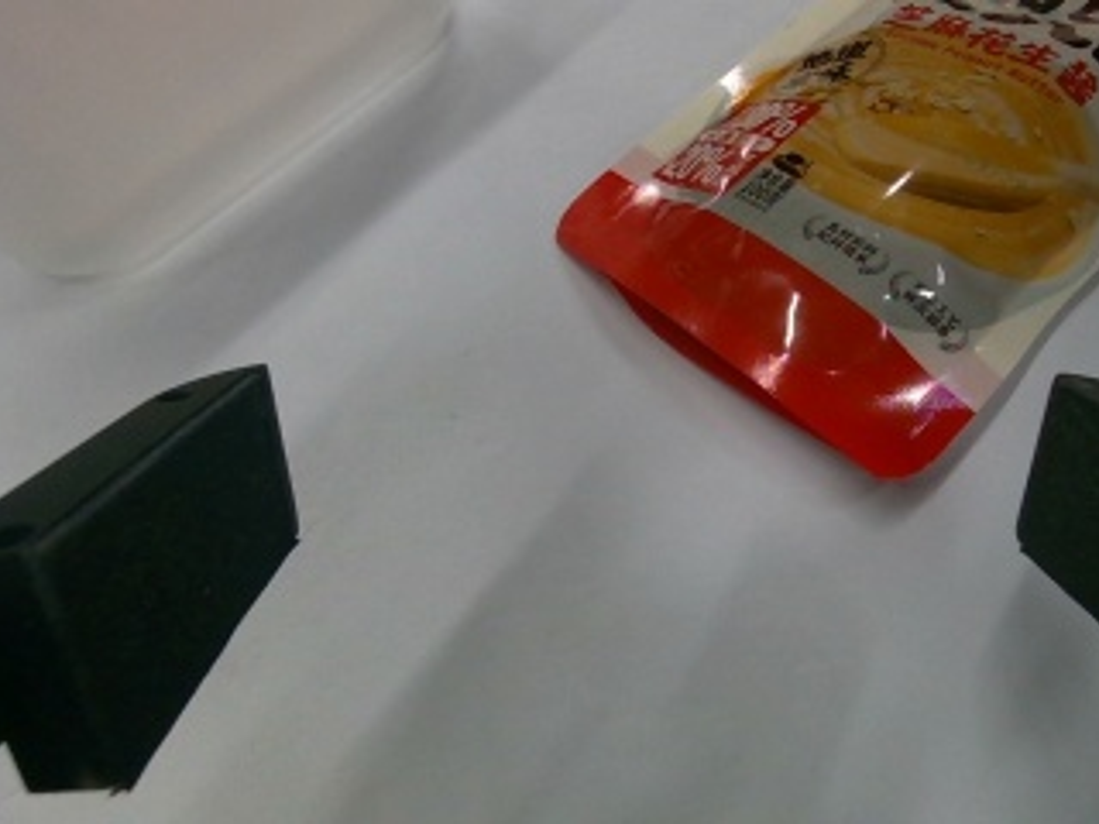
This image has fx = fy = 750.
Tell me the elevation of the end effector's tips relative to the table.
approximately 0.8in
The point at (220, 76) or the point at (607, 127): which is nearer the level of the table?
the point at (607, 127)
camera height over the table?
approximately 4.9in
